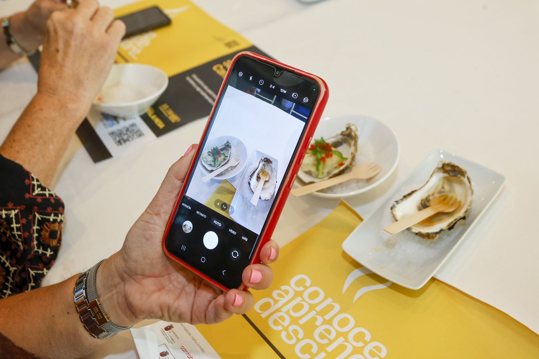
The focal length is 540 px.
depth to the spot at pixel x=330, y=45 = 67.2 centimetres
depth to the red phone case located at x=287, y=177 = 37.8 centimetres
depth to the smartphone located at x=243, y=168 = 39.2 centimetres
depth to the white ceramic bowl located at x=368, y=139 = 51.8 centimetres
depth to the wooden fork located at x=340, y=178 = 48.0 centimetres
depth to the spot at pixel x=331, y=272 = 43.8 centimetres
